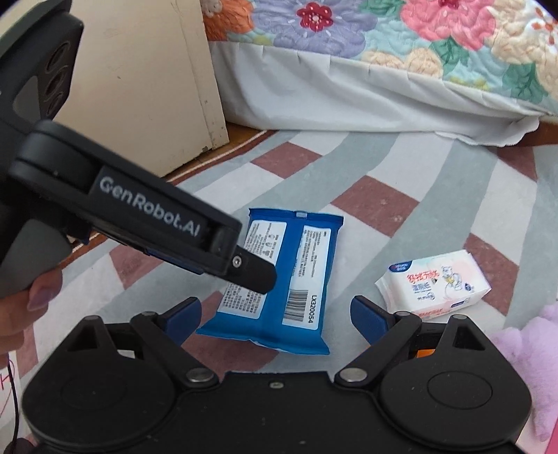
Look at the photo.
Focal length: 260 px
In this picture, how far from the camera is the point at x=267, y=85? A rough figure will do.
33 cm

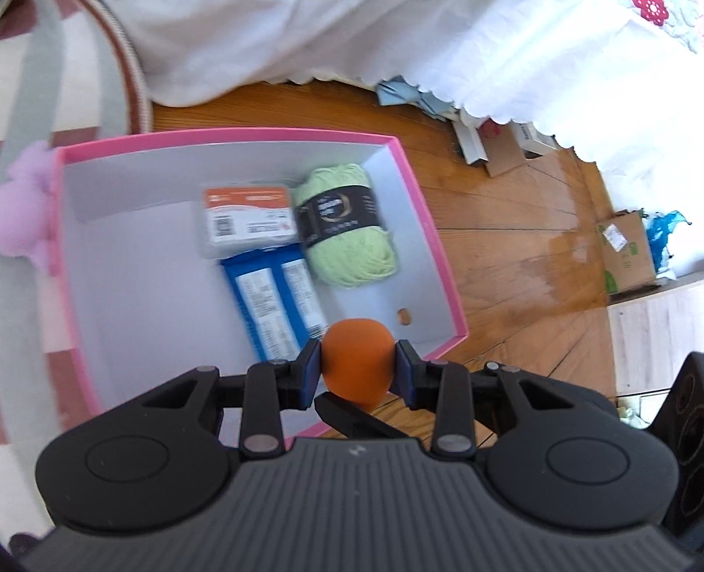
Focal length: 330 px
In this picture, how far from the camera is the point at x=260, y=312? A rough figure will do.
27 cm

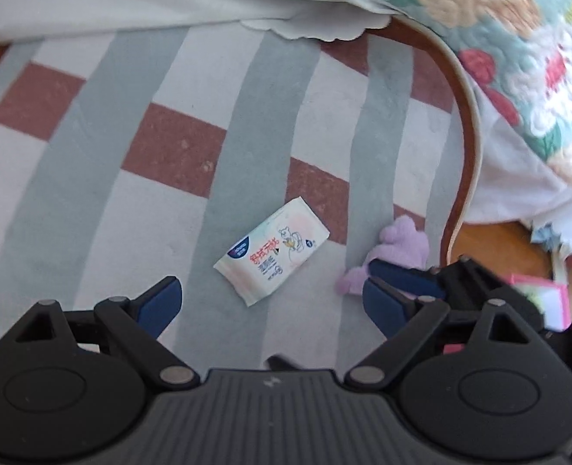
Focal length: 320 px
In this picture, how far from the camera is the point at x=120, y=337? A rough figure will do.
7 cm

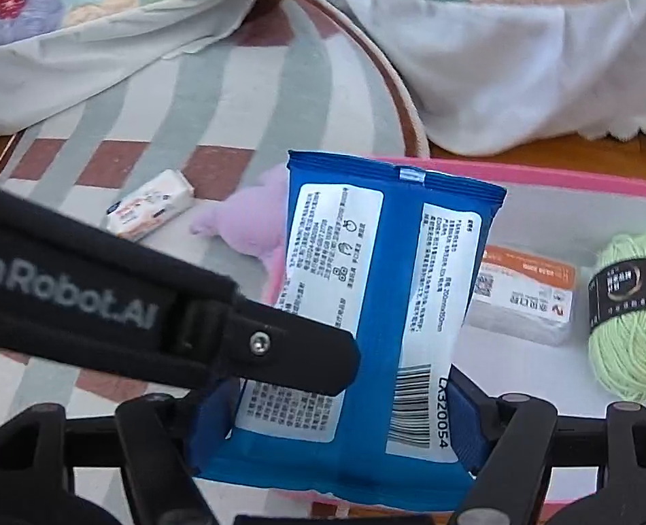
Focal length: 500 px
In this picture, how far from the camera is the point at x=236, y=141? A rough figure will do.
51 cm

